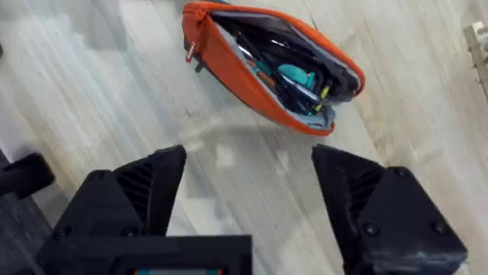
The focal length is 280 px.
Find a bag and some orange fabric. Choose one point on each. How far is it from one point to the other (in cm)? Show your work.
Bag: pixel (268, 56), depth ≈ 35.4 cm
Orange fabric: pixel (203, 37), depth ≈ 31.1 cm
Difference in the image plane ≈ 7.6 cm
Depth difference = 35.4 - 31.1 = 4.3 cm
Total distance = √(difference in the image plane² + depth difference²) = √(7.6² + 4.3²) = 8.7 cm
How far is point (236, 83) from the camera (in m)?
0.33
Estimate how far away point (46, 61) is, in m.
0.36
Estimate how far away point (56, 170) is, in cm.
37.7
